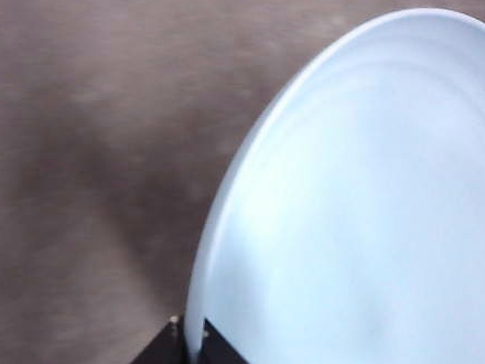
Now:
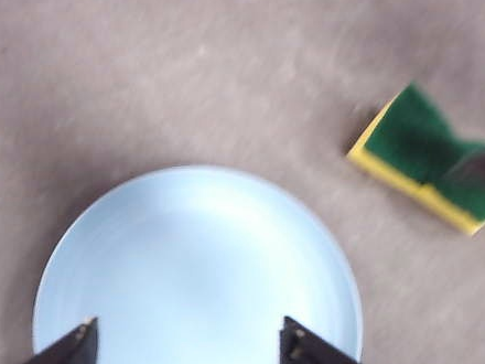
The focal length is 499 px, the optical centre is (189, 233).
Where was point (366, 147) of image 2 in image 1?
out of view
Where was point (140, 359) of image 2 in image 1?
hidden
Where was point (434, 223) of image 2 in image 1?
out of view
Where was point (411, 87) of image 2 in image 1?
out of view
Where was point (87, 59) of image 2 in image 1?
[211, 5]
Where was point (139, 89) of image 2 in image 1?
[265, 51]
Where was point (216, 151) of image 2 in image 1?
hidden
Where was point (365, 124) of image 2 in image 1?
out of view
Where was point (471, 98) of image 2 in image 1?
out of view
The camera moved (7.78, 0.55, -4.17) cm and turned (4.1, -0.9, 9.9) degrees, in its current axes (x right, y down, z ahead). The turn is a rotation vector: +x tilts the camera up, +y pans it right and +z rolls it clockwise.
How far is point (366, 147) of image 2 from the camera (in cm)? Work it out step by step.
In image 1: out of view, so can't triangulate
Depth by eye ≈ 36.3 cm
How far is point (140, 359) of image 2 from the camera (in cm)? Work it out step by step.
In image 1: hidden, so can't triangulate
Depth by eye ≈ 32.1 cm
